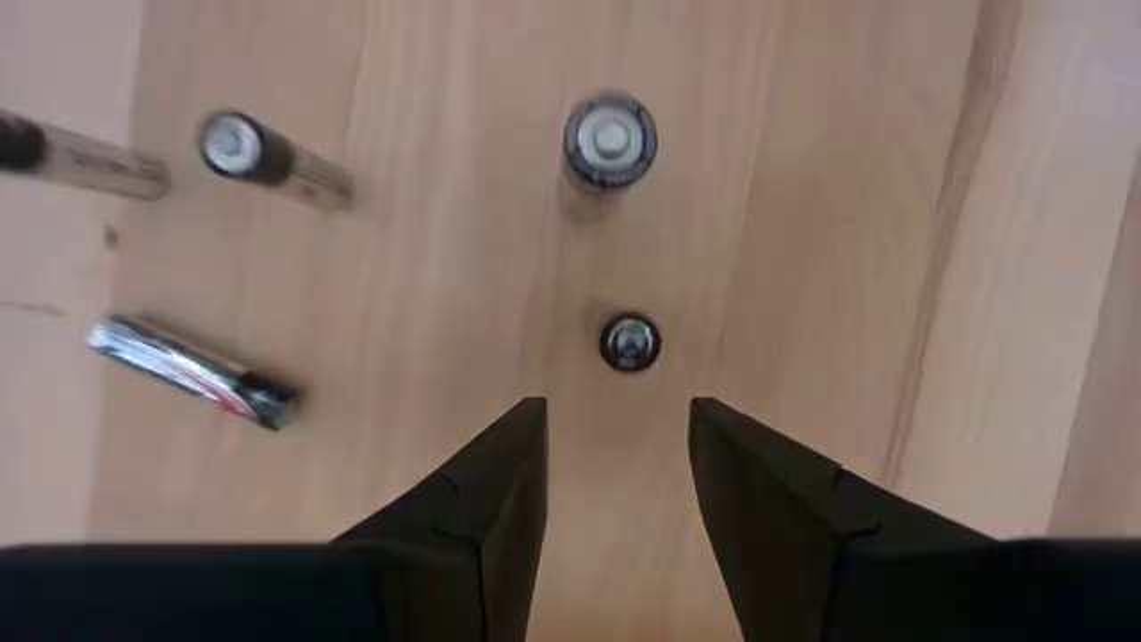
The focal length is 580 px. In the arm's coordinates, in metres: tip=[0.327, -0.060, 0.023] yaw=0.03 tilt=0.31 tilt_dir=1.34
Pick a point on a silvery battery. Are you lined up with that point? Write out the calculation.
Silvery battery: at (49, 154)
Spot straight below the gripper: (605, 396)
Gap right in the image ≈ -0.105 m
Gap up in the image ≈ 0.051 m
Image right, in the arm's axes = (cos(yaw), sin(yaw)) = (cos(0.03), sin(0.03)) = (1.000, 0.030)
Image up, in the arm's axes = (-sin(yaw), cos(yaw)) = (-0.030, 1.000)
Move = gap right · image right + gap up · image up = -0.105 · (1.000, 0.030) + 0.051 · (-0.030, 1.000) = (-0.107, 0.048) m
Target = tip + move = (0.327, -0.060) + (-0.107, 0.048) = (0.220, -0.012) m
Distance to move = √((-0.107)² + 0.048²) = 0.117 m
Lined up (within 0.02 m)? 0.117 ≥ 0.02, so no
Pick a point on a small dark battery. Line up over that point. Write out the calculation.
Small dark battery: at (612, 131)
Spot straight below the gripper: (605, 396)
Gap right in the image ≈ -0.007 m
Gap up in the image ≈ 0.049 m
Image right, in the arm's axes = (cos(yaw), sin(yaw)) = (cos(0.03), sin(0.03)) = (1.000, 0.030)
Image up, in the arm's axes = (-sin(yaw), cos(yaw)) = (-0.030, 1.000)
Move = gap right · image right + gap up · image up = -0.007 · (1.000, 0.030) + 0.049 · (-0.030, 1.000) = (-0.008, 0.049) m
Target = tip + move = (0.327, -0.060) + (-0.008, 0.049) = (0.319, -0.011) m
Distance to move = √((-0.008)² + 0.049²) = 0.050 m
Lined up before moving (within 0.02 m)? 0.050 ≥ 0.02, so no
